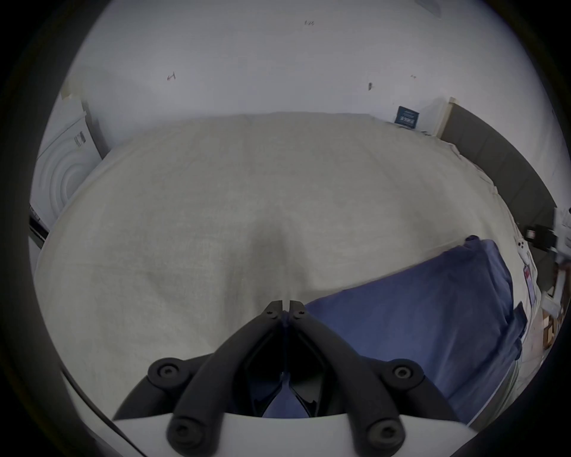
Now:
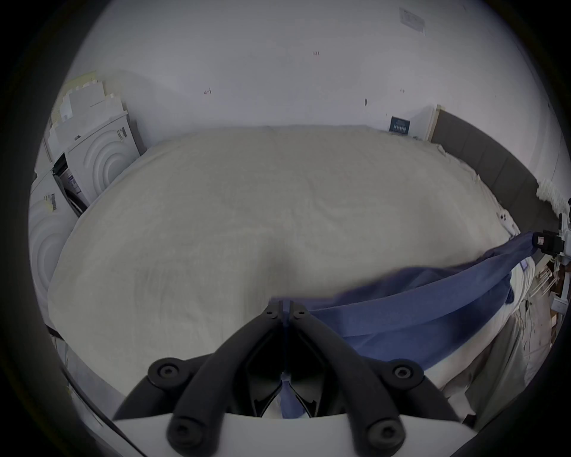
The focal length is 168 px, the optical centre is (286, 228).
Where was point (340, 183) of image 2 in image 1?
[347, 228]
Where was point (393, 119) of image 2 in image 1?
[401, 109]
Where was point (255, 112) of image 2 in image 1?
[229, 99]
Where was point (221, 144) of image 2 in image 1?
[176, 146]
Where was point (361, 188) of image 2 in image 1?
[382, 236]
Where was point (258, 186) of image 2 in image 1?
[204, 241]
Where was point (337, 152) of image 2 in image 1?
[339, 157]
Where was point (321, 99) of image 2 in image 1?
[313, 81]
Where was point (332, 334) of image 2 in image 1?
on the gripper
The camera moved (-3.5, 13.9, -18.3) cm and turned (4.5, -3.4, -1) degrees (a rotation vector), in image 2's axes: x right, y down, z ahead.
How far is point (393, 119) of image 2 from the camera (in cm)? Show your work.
Match in image 1: (401, 109)
Lens distortion: too large to triangulate
Depth ≈ 86.4 cm
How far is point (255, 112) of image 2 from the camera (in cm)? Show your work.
Match in image 1: (229, 99)
Lens distortion: too large to triangulate
Depth ≈ 87.3 cm
